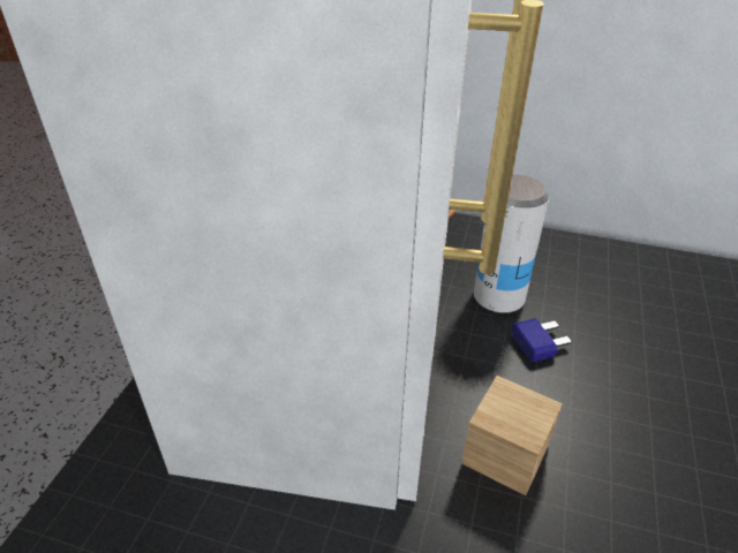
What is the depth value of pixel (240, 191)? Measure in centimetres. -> 28.9 cm.
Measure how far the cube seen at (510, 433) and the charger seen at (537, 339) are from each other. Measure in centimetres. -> 14.6 cm.
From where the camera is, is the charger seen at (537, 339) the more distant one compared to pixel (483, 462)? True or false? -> True.
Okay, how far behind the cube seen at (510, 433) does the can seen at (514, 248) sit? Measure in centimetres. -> 11.9 cm.
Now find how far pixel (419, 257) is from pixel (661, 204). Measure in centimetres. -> 86.1 cm.
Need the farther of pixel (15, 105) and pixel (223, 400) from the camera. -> Pixel (15, 105).
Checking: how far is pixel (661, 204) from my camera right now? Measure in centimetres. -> 102.0 cm.
